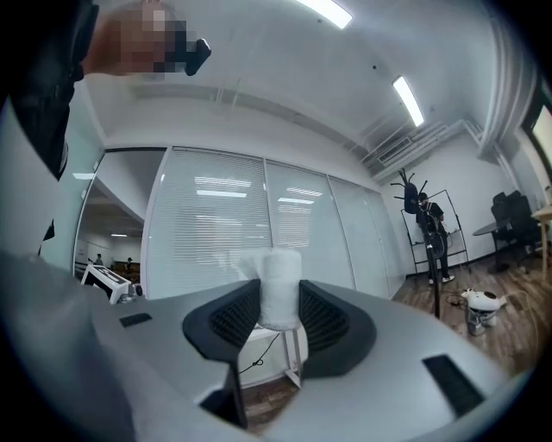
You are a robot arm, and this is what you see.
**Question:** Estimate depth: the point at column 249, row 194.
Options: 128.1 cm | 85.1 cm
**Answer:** 128.1 cm

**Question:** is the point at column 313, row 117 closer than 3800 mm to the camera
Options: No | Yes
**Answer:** Yes

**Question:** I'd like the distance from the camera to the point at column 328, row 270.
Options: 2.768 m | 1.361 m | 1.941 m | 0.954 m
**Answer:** 1.361 m

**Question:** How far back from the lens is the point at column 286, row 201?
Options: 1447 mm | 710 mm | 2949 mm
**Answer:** 1447 mm

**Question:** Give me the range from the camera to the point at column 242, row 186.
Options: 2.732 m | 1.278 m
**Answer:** 1.278 m

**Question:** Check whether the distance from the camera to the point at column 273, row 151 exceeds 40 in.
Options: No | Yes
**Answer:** Yes

